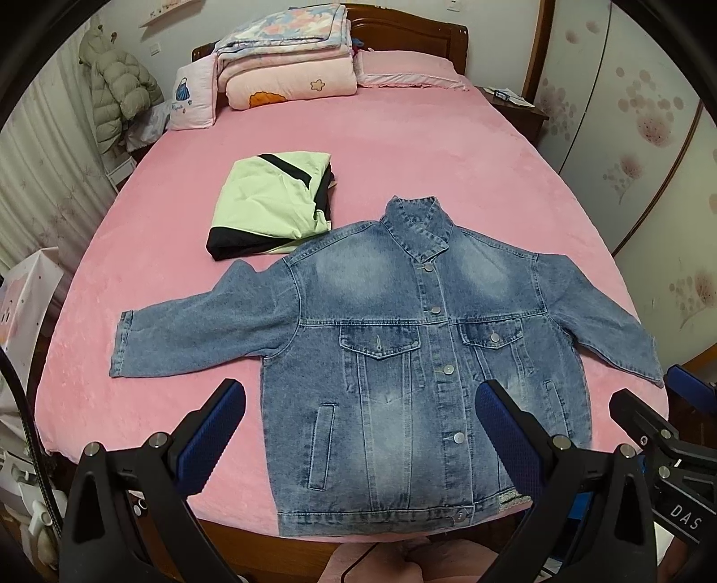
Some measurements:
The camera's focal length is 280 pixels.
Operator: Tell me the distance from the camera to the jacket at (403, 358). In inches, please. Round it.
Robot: Approx. 17 inches
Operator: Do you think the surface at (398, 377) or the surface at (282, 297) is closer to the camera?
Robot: The surface at (398, 377)
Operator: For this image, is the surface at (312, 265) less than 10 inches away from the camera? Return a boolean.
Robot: False
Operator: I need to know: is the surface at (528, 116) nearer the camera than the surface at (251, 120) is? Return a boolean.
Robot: False
